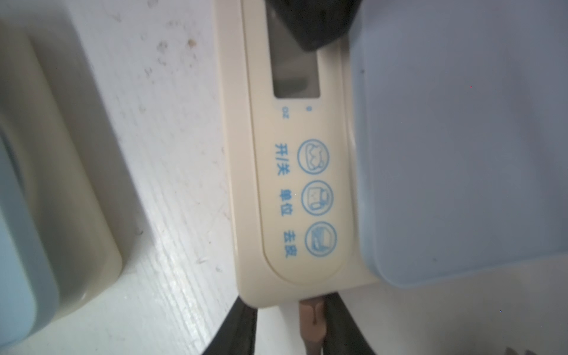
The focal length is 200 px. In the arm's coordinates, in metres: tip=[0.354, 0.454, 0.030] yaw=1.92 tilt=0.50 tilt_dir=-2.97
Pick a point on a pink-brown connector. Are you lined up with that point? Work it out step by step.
Pink-brown connector: pixel (312, 320)
Spot straight below the gripper: (287, 289)
Gap right in the picture ≈ 0.008 m
Gap up in the picture ≈ -0.002 m
Picture right, in the arm's axes = (cos(yaw), sin(yaw)) = (cos(1.92), sin(1.92)) = (-0.342, 0.940)
Picture up, in the arm's axes = (-sin(yaw), cos(yaw)) = (-0.940, -0.342)
Move = gap right * picture right + gap up * picture up = 0.008 * (-0.342, 0.940) + (-0.002) * (-0.940, -0.342) = (-0.001, 0.008) m
Goal = tip + move = (0.354, 0.454) + (-0.001, 0.008) = (0.353, 0.462) m
Distance to move = sqrt((-0.001)^2 + 0.008^2) = 0.008 m
Lined up (within 0.02 m)? 0.008 < 0.02, so yes
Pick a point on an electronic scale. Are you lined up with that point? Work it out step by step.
Electronic scale: pixel (307, 199)
Spot straight below the gripper: (287, 289)
Gap right in the picture ≈ 0.005 m
Gap up in the picture ≈ 0.042 m
Picture right, in the arm's axes = (cos(yaw), sin(yaw)) = (cos(1.92), sin(1.92)) = (-0.342, 0.940)
Picture up, in the arm's axes = (-sin(yaw), cos(yaw)) = (-0.940, -0.342)
Move = gap right * picture right + gap up * picture up = 0.005 * (-0.342, 0.940) + 0.042 * (-0.940, -0.342) = (-0.041, -0.010) m
Goal = tip + move = (0.354, 0.454) + (-0.041, -0.010) = (0.313, 0.444) m
Distance to move = sqrt((-0.041)^2 + (-0.010)^2) = 0.042 m
Lined up (within 0.02 m)? 0.042 >= 0.02, so no
